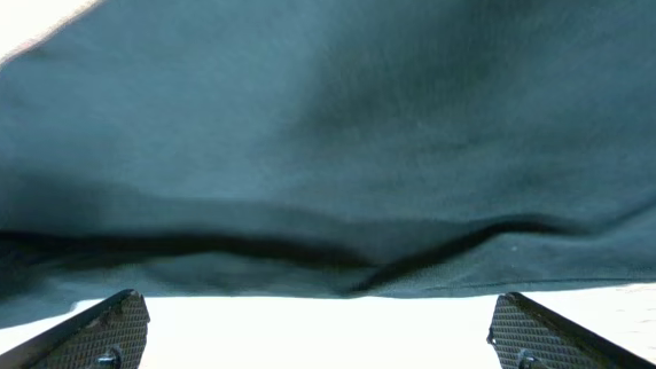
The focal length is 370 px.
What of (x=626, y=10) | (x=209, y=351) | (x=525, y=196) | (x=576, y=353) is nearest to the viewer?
(x=576, y=353)

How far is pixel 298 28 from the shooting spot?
6.71 inches

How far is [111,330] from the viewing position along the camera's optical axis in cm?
7.9

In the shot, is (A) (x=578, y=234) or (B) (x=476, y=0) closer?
(B) (x=476, y=0)

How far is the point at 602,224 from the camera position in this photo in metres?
0.180

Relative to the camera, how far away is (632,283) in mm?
192

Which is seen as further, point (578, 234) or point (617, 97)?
point (578, 234)

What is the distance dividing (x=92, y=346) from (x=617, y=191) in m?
0.205

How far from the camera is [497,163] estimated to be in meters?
0.179

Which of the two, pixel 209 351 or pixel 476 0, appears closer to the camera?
pixel 476 0

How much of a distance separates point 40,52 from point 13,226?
158mm

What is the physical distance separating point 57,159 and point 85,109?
51 mm

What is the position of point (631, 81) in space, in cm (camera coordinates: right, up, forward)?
(11.9, 4.0, 14.7)

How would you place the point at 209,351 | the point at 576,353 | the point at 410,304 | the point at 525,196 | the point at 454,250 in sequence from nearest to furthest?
the point at 576,353 → the point at 525,196 → the point at 454,250 → the point at 410,304 → the point at 209,351

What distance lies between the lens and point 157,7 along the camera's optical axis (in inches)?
7.22

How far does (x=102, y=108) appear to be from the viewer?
0.222m

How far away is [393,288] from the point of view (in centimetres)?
22.4

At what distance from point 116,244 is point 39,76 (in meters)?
0.124

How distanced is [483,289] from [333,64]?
0.150 metres

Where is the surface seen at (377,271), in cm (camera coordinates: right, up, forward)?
(3.0, -5.3, 23.0)

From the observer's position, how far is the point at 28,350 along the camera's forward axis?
0.062 meters

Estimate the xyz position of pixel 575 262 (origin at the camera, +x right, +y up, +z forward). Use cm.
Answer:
(12.6, -4.0, 19.3)

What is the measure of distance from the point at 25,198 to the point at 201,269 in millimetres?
153
